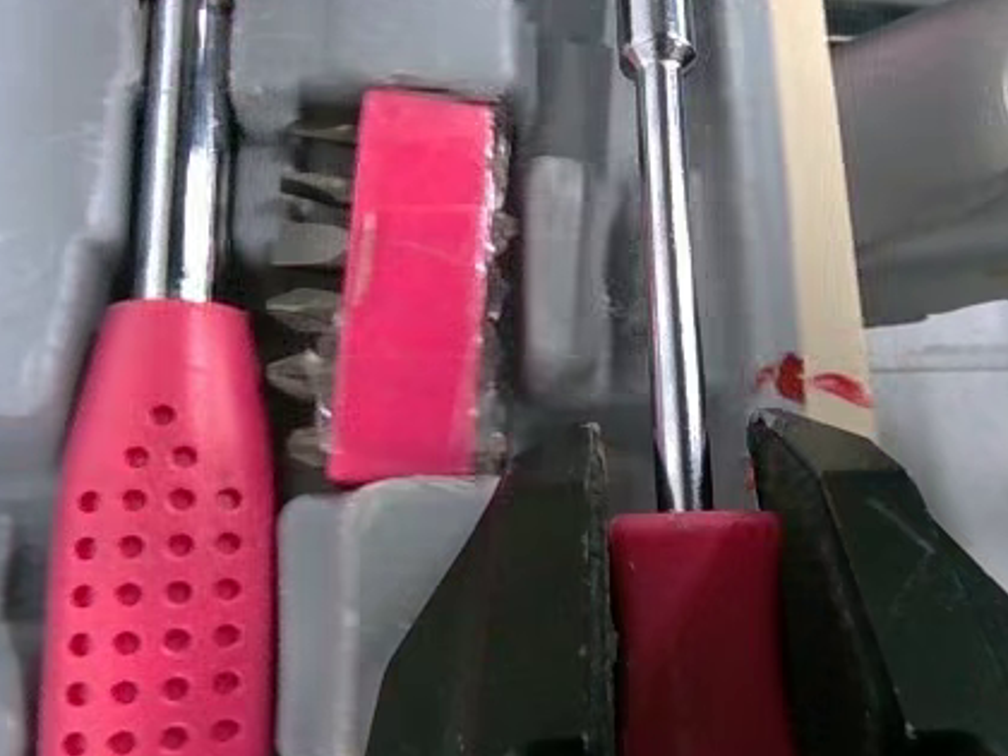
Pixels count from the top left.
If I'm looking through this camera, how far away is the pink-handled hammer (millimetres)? 98
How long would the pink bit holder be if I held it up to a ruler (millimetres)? 45
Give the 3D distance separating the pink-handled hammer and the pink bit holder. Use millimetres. 34
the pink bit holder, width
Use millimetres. 16
